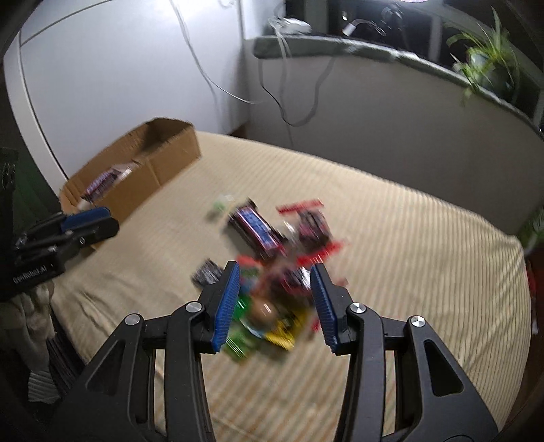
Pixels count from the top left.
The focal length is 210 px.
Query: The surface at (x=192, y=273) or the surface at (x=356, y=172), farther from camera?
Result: The surface at (x=356, y=172).
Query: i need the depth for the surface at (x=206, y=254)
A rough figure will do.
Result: ~223 mm.
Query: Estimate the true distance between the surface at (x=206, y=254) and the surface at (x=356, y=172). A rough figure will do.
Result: ~245 mm.
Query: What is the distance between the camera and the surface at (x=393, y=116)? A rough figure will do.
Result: ~467 mm.
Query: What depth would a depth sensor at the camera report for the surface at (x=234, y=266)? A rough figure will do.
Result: ~111 mm.
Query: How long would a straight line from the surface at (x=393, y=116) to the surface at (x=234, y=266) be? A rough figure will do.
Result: ~586 mm.
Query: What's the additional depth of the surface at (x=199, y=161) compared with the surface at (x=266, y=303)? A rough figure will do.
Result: ~175 mm.
